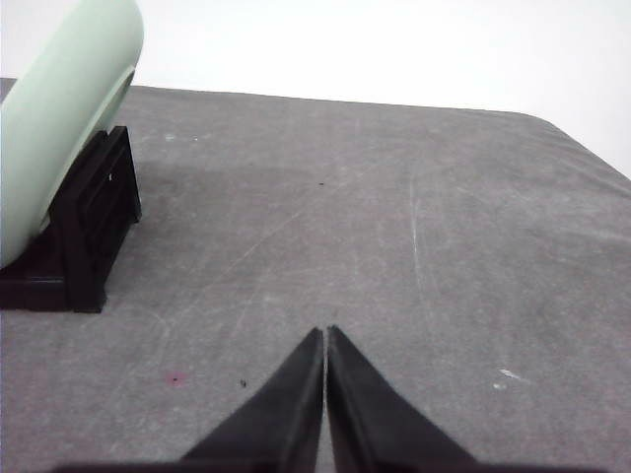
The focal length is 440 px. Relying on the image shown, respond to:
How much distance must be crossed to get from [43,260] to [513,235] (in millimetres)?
367

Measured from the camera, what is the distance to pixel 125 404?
22.8cm

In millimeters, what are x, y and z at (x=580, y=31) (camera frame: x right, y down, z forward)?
(374, -299, 652)

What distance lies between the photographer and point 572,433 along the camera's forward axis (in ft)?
0.783

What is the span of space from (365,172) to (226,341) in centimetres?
27.6

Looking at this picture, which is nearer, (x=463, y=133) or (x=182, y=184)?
(x=182, y=184)

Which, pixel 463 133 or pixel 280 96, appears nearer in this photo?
pixel 463 133

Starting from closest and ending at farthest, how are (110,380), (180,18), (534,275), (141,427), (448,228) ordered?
(141,427) < (110,380) < (534,275) < (448,228) < (180,18)

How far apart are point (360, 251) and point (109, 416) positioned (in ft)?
0.683

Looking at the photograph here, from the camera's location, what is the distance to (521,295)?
0.333 m

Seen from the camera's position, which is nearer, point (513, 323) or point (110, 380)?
point (110, 380)

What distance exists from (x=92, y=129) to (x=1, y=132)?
0.152 ft

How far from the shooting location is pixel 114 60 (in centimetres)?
22.9

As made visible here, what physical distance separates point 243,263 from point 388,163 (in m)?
0.249

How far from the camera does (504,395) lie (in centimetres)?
25.5

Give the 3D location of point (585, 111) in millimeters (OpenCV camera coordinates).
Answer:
(419, -198, 719)

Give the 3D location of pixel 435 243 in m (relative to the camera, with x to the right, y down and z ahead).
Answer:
(0.095, 0.007, 0.381)

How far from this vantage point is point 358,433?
2.87 inches

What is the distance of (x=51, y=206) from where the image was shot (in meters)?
0.238

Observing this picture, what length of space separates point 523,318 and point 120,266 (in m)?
0.285

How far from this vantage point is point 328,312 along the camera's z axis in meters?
0.298

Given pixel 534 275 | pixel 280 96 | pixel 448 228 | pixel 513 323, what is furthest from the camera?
pixel 280 96

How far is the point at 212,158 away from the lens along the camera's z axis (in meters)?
0.480
